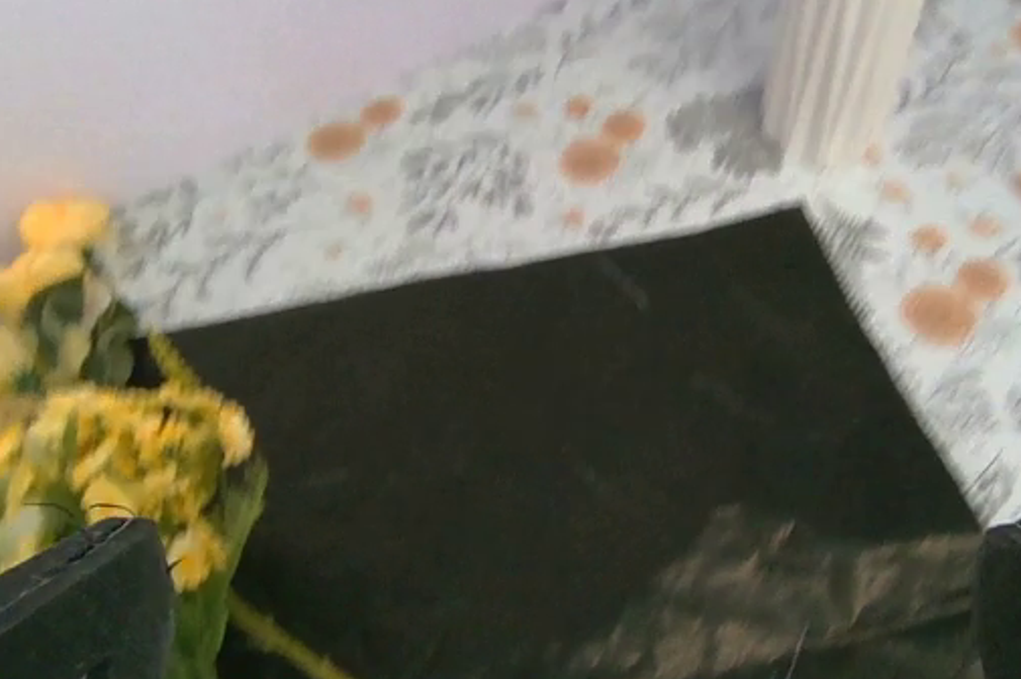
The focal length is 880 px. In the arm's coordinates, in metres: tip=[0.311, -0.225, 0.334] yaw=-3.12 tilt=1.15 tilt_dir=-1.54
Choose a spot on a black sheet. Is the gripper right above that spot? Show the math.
Black sheet: pixel (615, 530)
Spot straight below the gripper: below the image
Gap right in the image ≈ 0.011 m
Gap up in the image ≈ 0.140 m
Image right, in the arm's axes = (cos(yaw), sin(yaw)) = (cos(-3.12), sin(-3.12)) = (-1.000, -0.022)
Image up, in the arm's axes = (-sin(yaw), cos(yaw)) = (0.022, -1.000)
Move = gap right × image right + gap up × image up = 0.011 × (-1.000, -0.022) + 0.140 × (0.022, -1.000) = (-0.008, -0.140) m
New position = tip + move = (0.311, -0.225) + (-0.008, -0.140) = (0.303, -0.365) m
Distance to move = √((-0.008)² + (-0.140)²) = 0.140 m
Lined up (within 0.02 m)? 0.140 ≥ 0.02, so no
